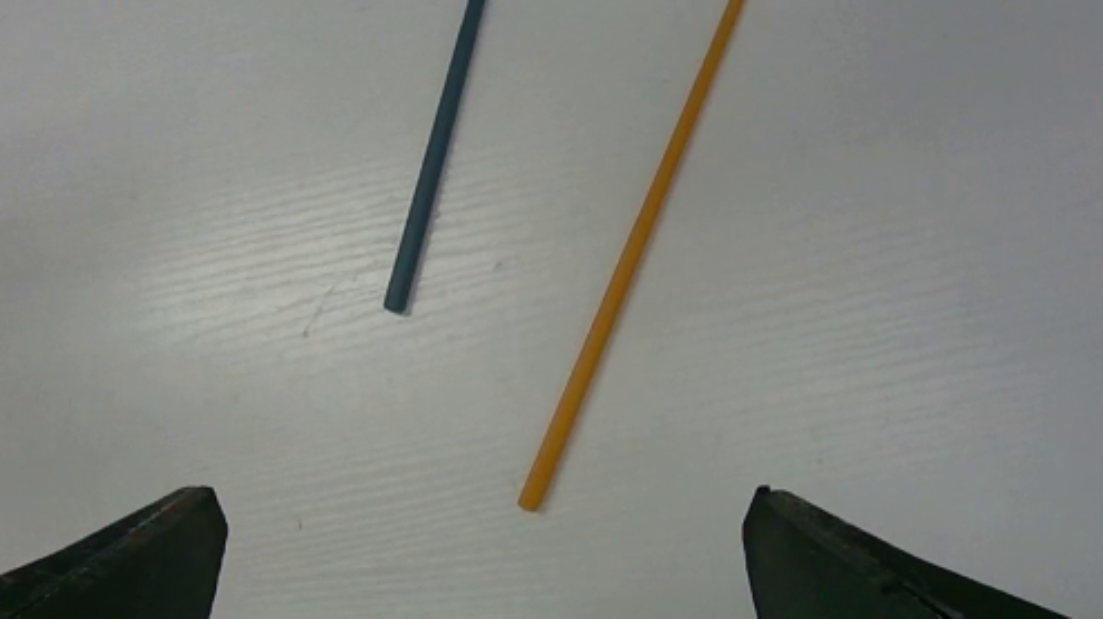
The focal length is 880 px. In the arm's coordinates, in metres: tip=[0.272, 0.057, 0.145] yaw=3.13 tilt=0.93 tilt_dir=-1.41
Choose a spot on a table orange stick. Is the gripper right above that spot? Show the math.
Table orange stick: pixel (557, 439)
Going straight down, the gripper lands at: (582, 473)
Error right in the picture ~ -0.007 m
Error up in the picture ~ 0.011 m
Picture right, in the arm's axes = (cos(yaw), sin(yaw)) = (cos(3.13), sin(3.13)) = (-1.000, 0.012)
Picture up, in the arm's axes = (-sin(yaw), cos(yaw)) = (-0.012, -1.000)
Move = error right * picture right + error up * picture up = -0.007 * (-1.000, 0.012) + 0.011 * (-0.012, -1.000) = (0.007, -0.011) m
Target = tip + move = (0.272, 0.057) + (0.007, -0.011) = (0.279, 0.046) m
Distance to move = sqrt(0.007**2 + (-0.011)**2) = 0.013 m
Lined up (within 0.02 m)? 0.013 < 0.02, so yes
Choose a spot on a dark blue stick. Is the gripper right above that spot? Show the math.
Dark blue stick: pixel (411, 242)
Going straight down, the gripper lands at: (582, 473)
Error right in the picture ~ -0.057 m
Error up in the picture ~ 0.079 m
Picture right, in the arm's axes = (cos(yaw), sin(yaw)) = (cos(3.13), sin(3.13)) = (-1.000, 0.012)
Picture up, in the arm's axes = (-sin(yaw), cos(yaw)) = (-0.012, -1.000)
Move = error right * picture right + error up * picture up = -0.057 * (-1.000, 0.012) + 0.079 * (-0.012, -1.000) = (0.056, -0.080) m
Target = tip + move = (0.272, 0.057) + (0.056, -0.080) = (0.328, -0.023) m
Distance to move = sqrt(0.056**2 + (-0.080)**2) = 0.098 m
Lined up (within 0.02 m)? 0.098 >= 0.02, so no
